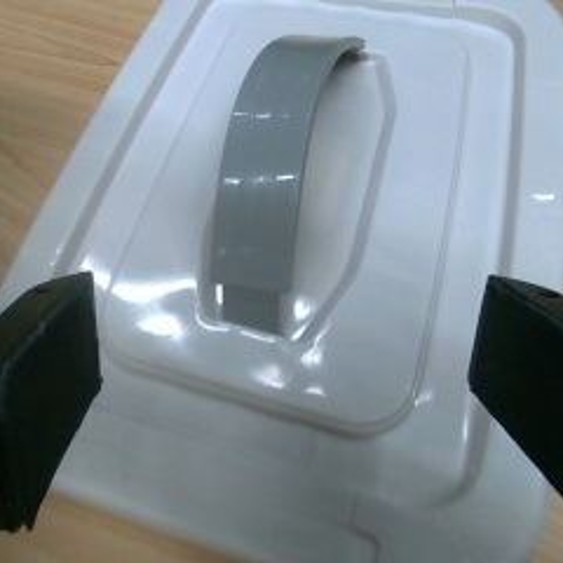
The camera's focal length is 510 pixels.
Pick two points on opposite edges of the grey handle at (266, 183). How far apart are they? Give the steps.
Physical span ~ 9.0 cm
Opposite edges: (229, 319), (307, 41)
Apparent span = sqrt((307 - 229)**2 + (319 - 41)**2) = 289 px
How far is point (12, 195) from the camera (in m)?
0.20
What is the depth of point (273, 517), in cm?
13.8
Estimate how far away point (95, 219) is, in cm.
18.5
